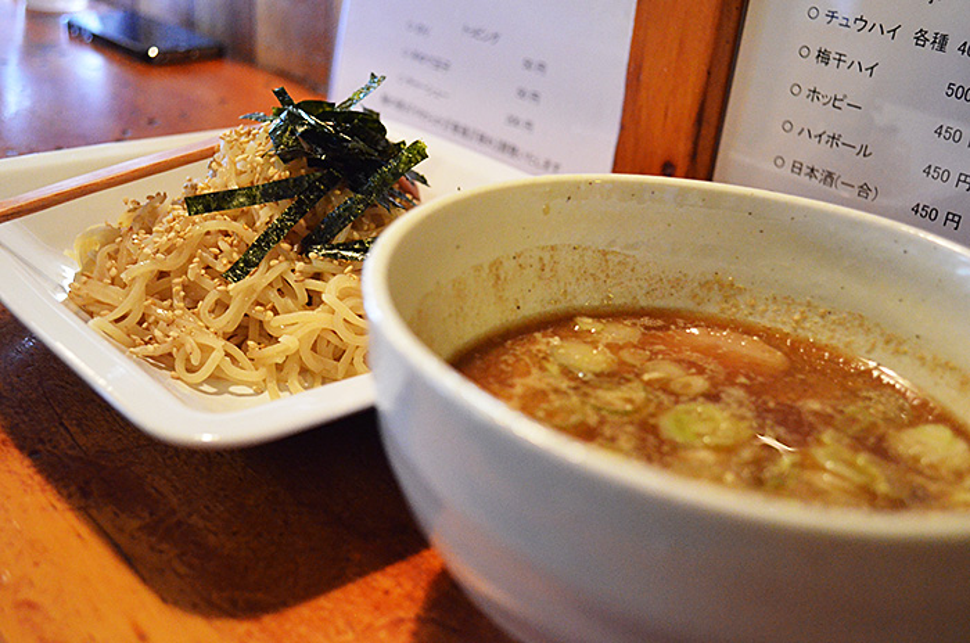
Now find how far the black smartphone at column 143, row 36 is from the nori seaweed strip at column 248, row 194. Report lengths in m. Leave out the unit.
0.489
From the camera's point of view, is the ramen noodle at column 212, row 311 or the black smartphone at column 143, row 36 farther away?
black smartphone
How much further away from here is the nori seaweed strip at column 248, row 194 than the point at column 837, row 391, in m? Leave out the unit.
0.134
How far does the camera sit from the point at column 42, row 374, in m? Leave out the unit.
0.466
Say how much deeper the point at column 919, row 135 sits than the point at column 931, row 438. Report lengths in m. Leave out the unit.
0.111
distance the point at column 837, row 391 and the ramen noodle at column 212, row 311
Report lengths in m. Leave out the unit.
0.260
